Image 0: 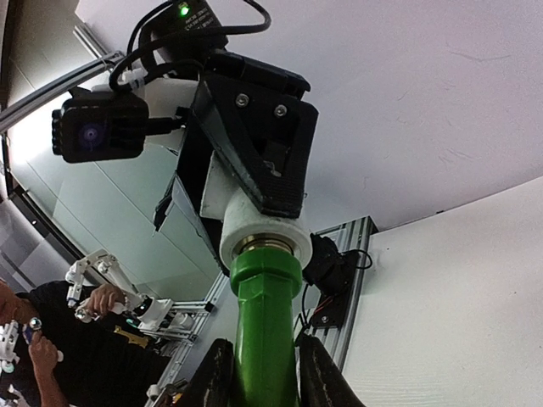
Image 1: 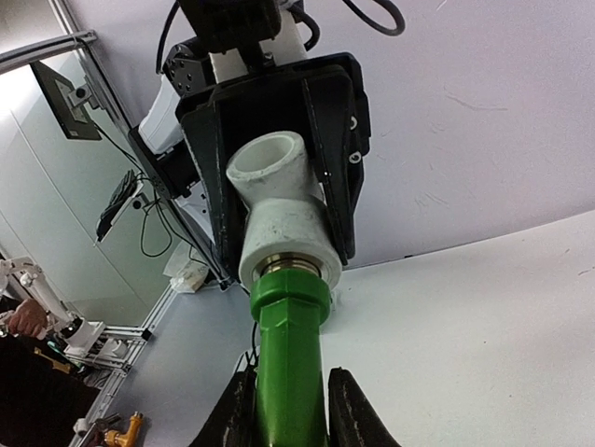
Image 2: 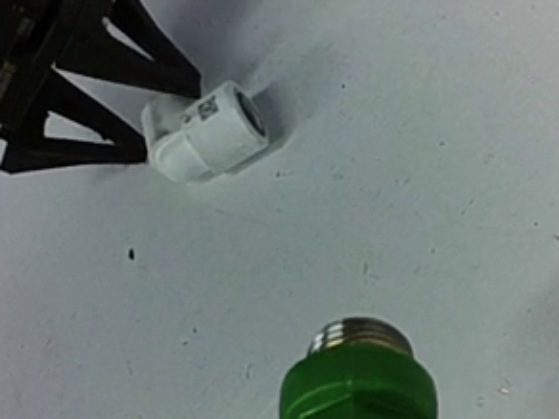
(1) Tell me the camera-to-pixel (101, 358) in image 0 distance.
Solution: Close to 0.768 metres.
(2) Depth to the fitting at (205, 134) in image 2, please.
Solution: 0.306 metres from the camera.
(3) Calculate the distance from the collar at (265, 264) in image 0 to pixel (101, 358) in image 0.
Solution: 0.990 metres or so.
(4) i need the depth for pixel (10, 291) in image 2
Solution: Its depth is about 0.377 metres.
